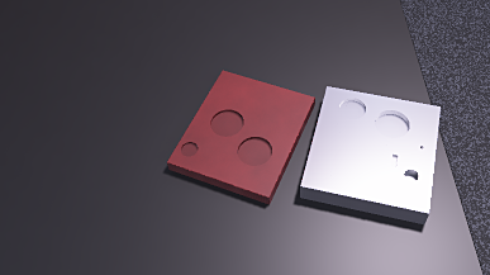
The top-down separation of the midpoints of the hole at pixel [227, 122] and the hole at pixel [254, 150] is 5.4 cm.
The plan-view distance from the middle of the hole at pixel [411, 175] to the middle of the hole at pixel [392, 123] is 7.2 cm.
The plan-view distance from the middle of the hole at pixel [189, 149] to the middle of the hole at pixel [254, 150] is 7.7 cm.
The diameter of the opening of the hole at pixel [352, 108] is 3.3 cm.
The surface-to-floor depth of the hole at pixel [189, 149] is 0.3 cm.
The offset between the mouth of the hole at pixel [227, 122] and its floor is 0.4 cm.
